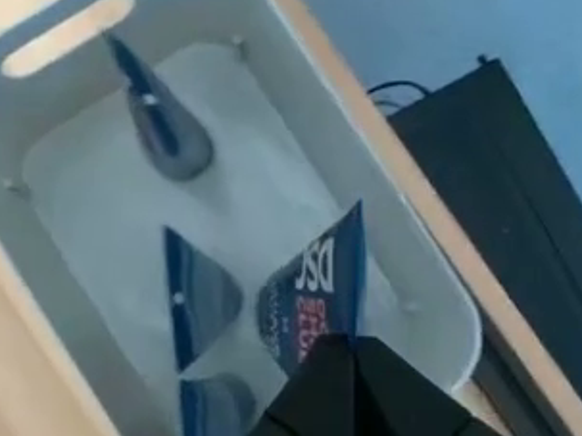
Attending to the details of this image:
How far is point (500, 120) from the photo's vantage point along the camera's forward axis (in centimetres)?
67.2

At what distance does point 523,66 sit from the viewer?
117.6 cm

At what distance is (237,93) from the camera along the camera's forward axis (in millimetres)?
305

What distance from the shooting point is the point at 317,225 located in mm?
298

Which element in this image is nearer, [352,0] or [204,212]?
[204,212]

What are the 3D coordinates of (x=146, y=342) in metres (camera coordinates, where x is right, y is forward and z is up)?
(-0.068, 0.291, -0.059)

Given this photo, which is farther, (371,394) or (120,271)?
(120,271)

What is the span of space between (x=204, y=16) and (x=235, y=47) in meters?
0.023

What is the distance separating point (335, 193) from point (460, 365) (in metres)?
0.106

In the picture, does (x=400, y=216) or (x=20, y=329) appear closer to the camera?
(x=400, y=216)

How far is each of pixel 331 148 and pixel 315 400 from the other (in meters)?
0.187

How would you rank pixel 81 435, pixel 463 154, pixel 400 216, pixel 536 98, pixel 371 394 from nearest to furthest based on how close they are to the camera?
pixel 371 394, pixel 400 216, pixel 81 435, pixel 463 154, pixel 536 98

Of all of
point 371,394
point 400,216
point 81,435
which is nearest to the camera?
point 371,394

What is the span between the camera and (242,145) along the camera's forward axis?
30.3cm

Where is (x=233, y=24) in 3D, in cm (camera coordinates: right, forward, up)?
(-2.6, 28.6, 8.6)

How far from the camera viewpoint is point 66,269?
11.37 inches

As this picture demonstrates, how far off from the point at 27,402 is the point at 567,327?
0.547 m

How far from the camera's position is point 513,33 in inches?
46.59

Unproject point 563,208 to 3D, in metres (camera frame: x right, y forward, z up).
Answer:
(0.290, 0.662, 0.010)

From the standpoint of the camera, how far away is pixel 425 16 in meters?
1.182

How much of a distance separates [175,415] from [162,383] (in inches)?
0.65

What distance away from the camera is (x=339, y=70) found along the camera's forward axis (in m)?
0.310
